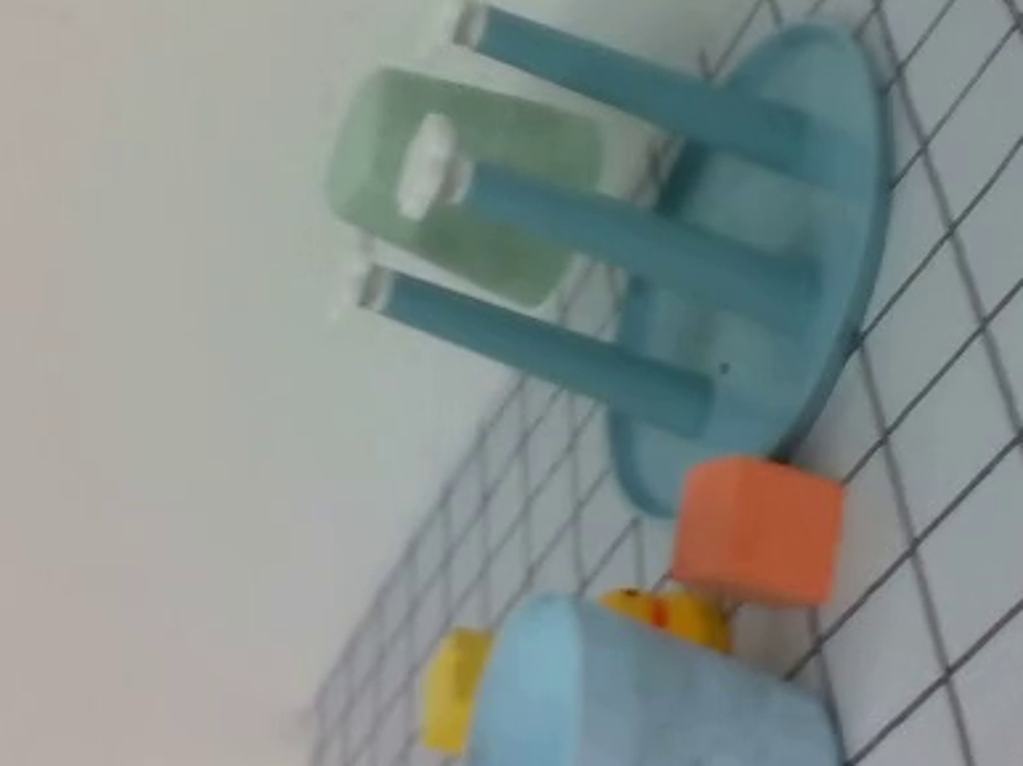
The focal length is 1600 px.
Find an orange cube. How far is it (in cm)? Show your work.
Pixel: (756, 520)
Opposite edges: (678, 515), (834, 544)
Span in the image = √((834 − 678)² + (544 − 515)²) = 159 px
Physical span ≈ 4.3 cm
Depth = focal length × physical span / span in the image = 1600 × 4.3 / 159 = 43.3 cm
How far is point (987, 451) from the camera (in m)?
0.384
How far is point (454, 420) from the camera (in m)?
0.728
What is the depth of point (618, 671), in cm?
37.1
